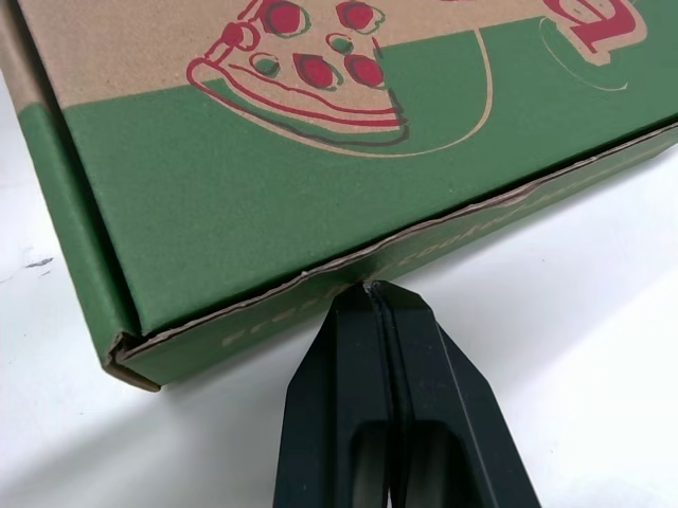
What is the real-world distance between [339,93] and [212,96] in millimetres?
27

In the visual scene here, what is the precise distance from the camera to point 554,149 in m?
0.100

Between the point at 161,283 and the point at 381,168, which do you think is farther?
the point at 381,168

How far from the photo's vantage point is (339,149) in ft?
0.287

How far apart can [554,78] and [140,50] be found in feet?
0.339

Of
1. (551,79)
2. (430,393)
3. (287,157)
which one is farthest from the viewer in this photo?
(551,79)

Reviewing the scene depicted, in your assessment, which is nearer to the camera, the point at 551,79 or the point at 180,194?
the point at 180,194

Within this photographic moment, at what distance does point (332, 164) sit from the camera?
85 millimetres

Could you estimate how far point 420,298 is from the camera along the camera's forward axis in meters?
0.080

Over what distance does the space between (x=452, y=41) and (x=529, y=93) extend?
24 mm

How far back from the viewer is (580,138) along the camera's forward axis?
10.6 cm

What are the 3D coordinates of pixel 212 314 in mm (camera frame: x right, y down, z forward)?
(-21, 10, 69)

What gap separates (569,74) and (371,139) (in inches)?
2.61

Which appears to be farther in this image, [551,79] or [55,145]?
[551,79]

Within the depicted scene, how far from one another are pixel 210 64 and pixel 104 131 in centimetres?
2.7

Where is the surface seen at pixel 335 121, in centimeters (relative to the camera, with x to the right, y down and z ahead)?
(-0.1, -2.9, 9.0)

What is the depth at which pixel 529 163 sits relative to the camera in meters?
0.096

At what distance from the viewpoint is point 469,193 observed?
9.4cm

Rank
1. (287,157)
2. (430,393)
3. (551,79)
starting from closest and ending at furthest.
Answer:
(430,393), (287,157), (551,79)

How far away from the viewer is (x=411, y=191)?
9.1cm

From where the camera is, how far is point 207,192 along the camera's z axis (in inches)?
2.94

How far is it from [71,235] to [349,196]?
0.164 feet

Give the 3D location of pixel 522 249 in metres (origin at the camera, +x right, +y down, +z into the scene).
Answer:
(0.064, -0.002, 0.145)
